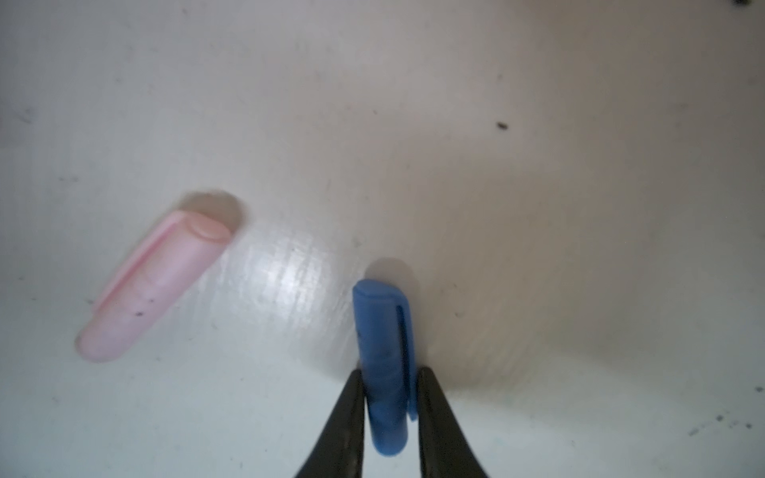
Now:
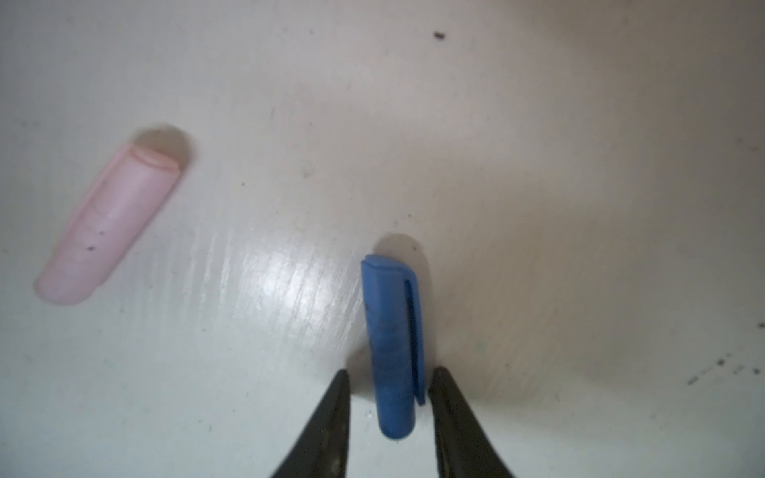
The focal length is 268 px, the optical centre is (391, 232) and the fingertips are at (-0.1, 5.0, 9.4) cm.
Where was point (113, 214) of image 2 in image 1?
[162, 282]
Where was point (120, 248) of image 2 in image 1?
[164, 307]
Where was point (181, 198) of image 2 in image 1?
[228, 258]
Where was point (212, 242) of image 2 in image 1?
[254, 299]
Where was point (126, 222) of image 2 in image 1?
[176, 288]
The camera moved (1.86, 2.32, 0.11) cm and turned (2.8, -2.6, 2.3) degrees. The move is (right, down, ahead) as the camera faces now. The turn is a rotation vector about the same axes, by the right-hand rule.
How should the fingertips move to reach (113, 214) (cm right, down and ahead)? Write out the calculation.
Same point in image 1: (162, 282)
Lens distortion: small
Corrected for the turn = (162, 282) rotated by (-2.8, 2.6, -2.3) degrees = (182, 302)
Disparity in y = 302 - 214 = 88 px
Pixels from centre = 302 - 232 = 70 px
Depth = (focal length * move down - pixels from centre * move ahead) / disparity = (268 * 2.32 - 70 * 0.11) / 88 = (621.76 - 7.7) / 88 = 614.06 / 88 = 7.0 cm
Right of the camera = (x - centre x) * depth / focal length = (113 - 391) * 7.0 / 268 = -7.3 cm
Down from the camera = (y - centre y) * depth / focal length = (214 - 232) * 7.0 / 268 = -0.5 cm
Offset = (right, down, depth) - fingertips = (-7.3, -0.5, 7.0) - (-0.1, 5.0, 9.4) = (-7.2, -5.5, -2.4) cm
Is that point where the fingertips would close? no
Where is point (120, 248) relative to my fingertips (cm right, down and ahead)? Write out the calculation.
Same point in image 1: (164, 307)
Lens distortion: small
Corrected for the turn = (164, 307) rotated by (-2.8, 2.6, -2.3) degrees = (184, 327)
Disparity in y = 327 - 248 = 79 px
Pixels from centre = 327 - 232 = 95 px
Depth = (focal length * move down - pixels from centre * move ahead) / disparity = (268 * 2.32 - 95 * 0.11) / 79 = (621.76 - 10.45) / 79 = 611.31 / 79 = 7.7 cm
Right of the camera = (x - centre x) * depth / focal length = (120 - 391) * 7.7 / 268 = -7.8 cm
Down from the camera = (y - centre y) * depth / focal length = (248 - 232) * 7.7 / 268 = 0.5 cm
Offset = (right, down, depth) - fingertips = (-7.8, 0.5, 7.7) - (-0.1, 5.0, 9.4) = (-7.7, -4.5, -1.7) cm
Is that point where the fingertips would close? no
